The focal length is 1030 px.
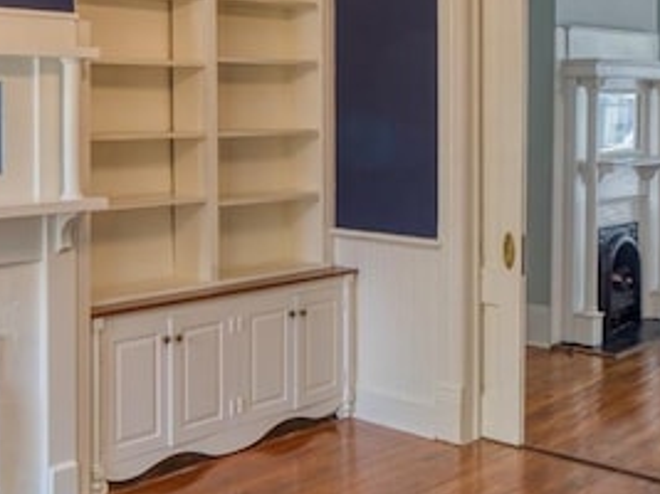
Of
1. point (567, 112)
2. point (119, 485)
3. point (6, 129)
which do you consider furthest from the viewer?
point (567, 112)

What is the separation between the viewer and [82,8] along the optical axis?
428 cm

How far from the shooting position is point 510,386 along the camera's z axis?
4.79m

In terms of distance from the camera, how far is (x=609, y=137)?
6974mm

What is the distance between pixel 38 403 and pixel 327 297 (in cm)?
163

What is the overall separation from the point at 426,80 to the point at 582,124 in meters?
2.19

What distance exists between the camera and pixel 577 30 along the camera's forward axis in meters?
6.67

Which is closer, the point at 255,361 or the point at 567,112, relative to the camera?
the point at 255,361

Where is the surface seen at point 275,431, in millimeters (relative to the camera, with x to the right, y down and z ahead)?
(-254, 838, 4818)

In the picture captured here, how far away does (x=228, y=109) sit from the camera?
493 cm

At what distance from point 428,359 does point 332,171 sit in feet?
3.35

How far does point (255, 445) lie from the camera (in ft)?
15.3

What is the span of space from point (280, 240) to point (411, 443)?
1.20 m

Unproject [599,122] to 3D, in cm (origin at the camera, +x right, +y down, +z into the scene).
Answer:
(174, -81, 671)

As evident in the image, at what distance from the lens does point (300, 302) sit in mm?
4838

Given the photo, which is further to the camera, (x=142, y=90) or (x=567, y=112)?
(x=567, y=112)

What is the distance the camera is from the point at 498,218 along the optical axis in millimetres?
4732

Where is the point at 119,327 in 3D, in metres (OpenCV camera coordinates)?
(-0.83, 0.31, 4.08)

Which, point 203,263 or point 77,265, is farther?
point 203,263

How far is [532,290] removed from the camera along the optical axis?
6.74 meters

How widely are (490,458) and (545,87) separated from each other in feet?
9.15

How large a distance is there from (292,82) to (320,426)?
66.2 inches

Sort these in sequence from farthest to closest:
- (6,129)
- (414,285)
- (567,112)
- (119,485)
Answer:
(567,112)
(414,285)
(119,485)
(6,129)
